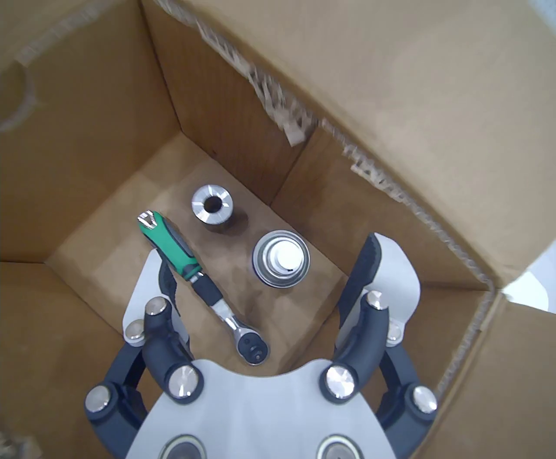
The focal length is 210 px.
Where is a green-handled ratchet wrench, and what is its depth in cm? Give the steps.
Pixel: (172, 249)
Edge pixels: (143, 212), (262, 361)
Span in pixels = √((262 − 143)² + (361 − 212)²) = 191 px
Physical span ≈ 19.5 cm
Depth = focal length × physical span ÷ span in pixels = 210 × 19.5 ÷ 191 = 21.4 cm
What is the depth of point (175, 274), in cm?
23.2
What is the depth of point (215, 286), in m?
0.219
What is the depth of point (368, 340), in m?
0.068
